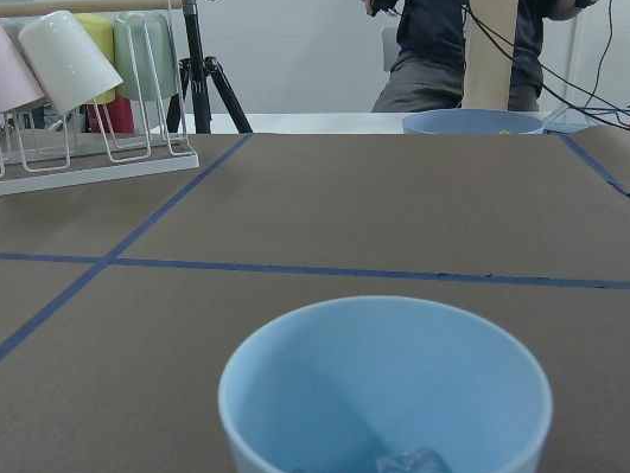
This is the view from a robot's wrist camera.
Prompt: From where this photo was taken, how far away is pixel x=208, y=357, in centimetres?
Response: I'd say 28.6 centimetres.

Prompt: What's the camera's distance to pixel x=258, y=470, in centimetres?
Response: It's about 13.3 centimetres away.

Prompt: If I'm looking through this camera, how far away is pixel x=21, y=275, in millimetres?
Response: 379 millimetres or so.

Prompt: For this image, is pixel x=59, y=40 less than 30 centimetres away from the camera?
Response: No.

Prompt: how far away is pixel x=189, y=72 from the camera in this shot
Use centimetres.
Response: It's 87.8 centimetres away.

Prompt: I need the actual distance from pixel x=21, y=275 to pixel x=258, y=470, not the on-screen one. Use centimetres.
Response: I get 31.3 centimetres.

